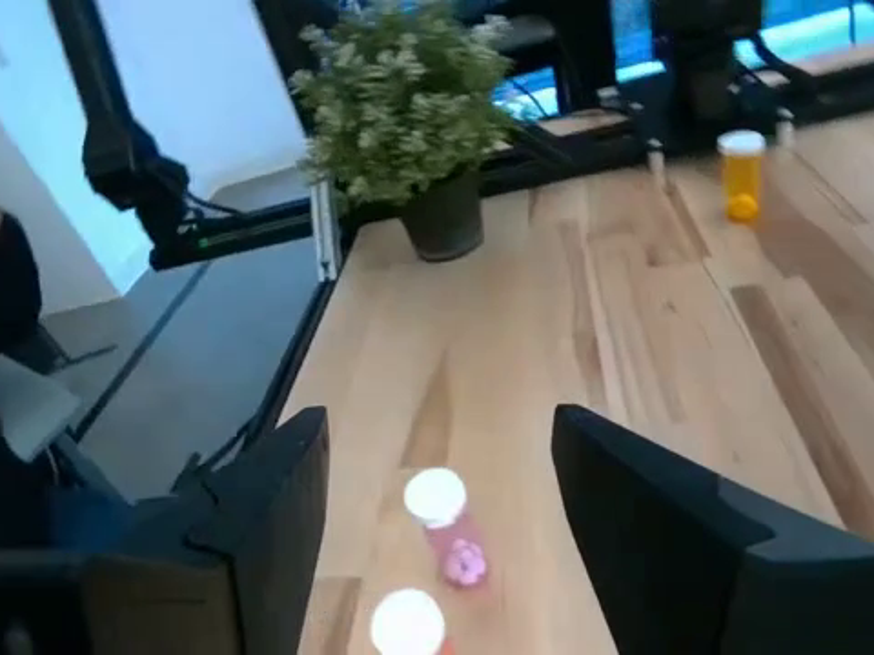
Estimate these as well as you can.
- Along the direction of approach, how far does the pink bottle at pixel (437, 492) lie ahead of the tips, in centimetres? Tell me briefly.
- The pink bottle at pixel (437, 492) is 11.8 centimeters ahead.
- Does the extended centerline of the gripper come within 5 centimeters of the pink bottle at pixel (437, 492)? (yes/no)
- No
